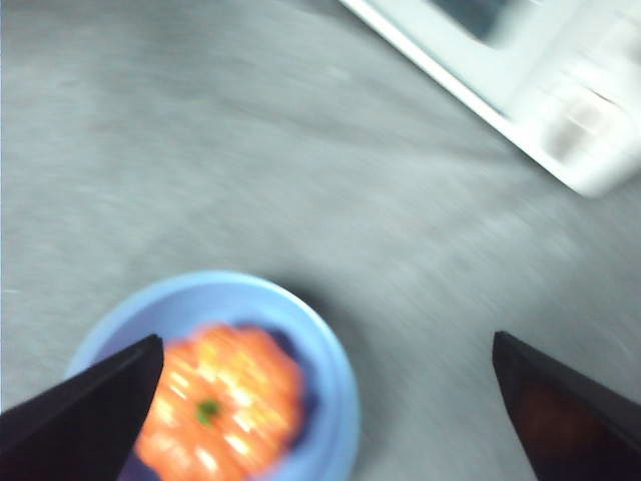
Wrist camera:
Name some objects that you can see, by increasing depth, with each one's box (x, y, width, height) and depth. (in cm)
- orange pumpkin: [135, 326, 167, 155]; 21.1 cm
- blue bowl: [66, 272, 294, 209]; 23.2 cm
- white appliance: [341, 0, 300, 195]; 23.5 cm

